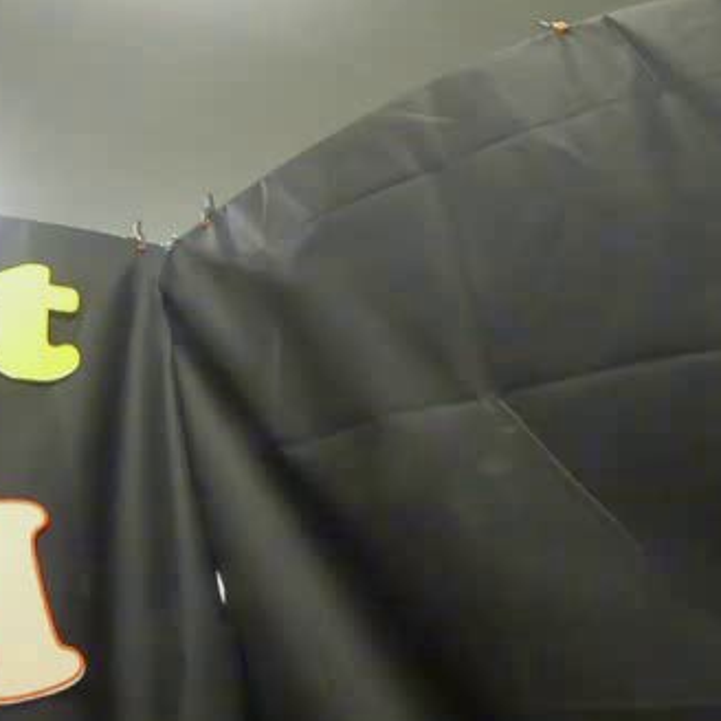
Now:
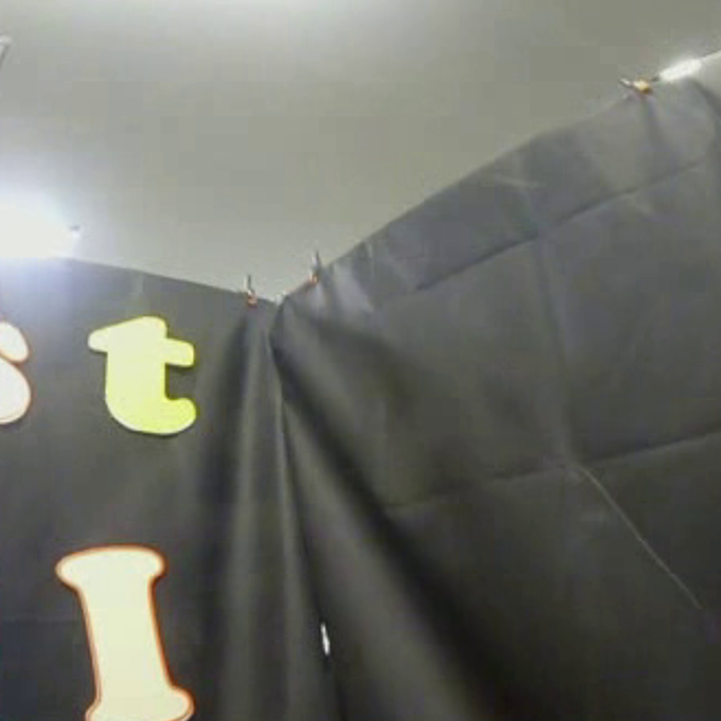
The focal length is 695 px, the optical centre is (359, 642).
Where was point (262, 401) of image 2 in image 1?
[150, 345]
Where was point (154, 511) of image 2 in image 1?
[37, 462]
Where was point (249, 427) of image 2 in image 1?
[136, 373]
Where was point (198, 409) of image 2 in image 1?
[83, 356]
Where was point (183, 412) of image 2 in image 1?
[66, 358]
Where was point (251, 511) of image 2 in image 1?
[140, 458]
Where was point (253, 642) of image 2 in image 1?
[146, 596]
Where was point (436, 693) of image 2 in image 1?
[340, 642]
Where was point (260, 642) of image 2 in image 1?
[153, 596]
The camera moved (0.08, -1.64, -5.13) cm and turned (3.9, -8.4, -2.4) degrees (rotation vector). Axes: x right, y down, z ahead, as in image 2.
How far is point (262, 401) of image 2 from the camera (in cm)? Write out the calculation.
Match in image 1: (150, 345)
Lens distortion: too large to triangulate
Estimated depth ≈ 123.4 cm
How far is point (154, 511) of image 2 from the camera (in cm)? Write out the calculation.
Match in image 1: (37, 462)
Lens distortion: too large to triangulate
Estimated depth ≈ 103.7 cm
